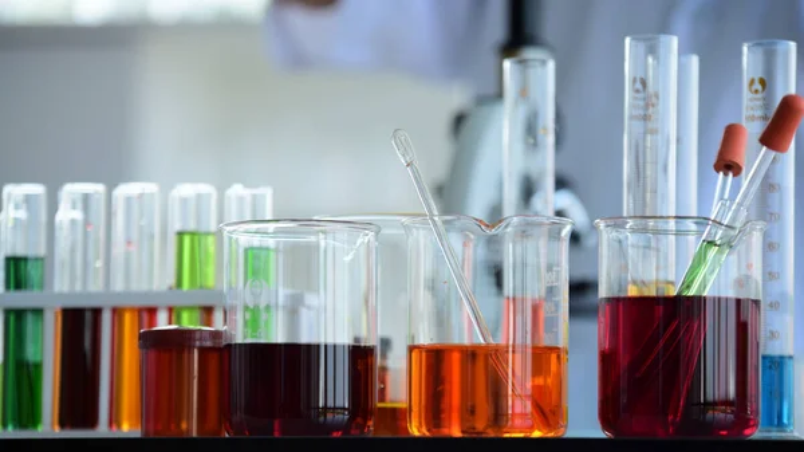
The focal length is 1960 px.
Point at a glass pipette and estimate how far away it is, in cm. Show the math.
Location: (456, 266)
Edges: (394, 132), (539, 421)
Size in the image = √((539 − 394)² + (421 − 132)²) = 323 px
Real size ≈ 13.2 cm
Distance from the camera = focal length × real size / size in the image = 1960 × 13.2 / 323 = 80.1 cm
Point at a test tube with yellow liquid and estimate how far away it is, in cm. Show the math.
Location: (130, 276)
Edges: (122, 429), (138, 183)
Size in the image = √((138 − 122)² + (429 − 183)²) = 247 px
Real size ≈ 14.4 cm
Distance from the camera = focal length × real size / size in the image = 1960 × 14.4 / 247 = 114.3 cm
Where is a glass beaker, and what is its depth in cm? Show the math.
Location: (511, 318)
Edges: (481, 433), (503, 219)
Size in the image = √((503 − 481)² + (433 − 219)²) = 215 px
Real size ≈ 8.7 cm
Distance from the camera = focal length × real size / size in the image = 1960 × 8.7 / 215 = 79.3 cm
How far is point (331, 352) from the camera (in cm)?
79.2
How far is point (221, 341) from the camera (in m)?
0.826
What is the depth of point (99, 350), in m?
1.087
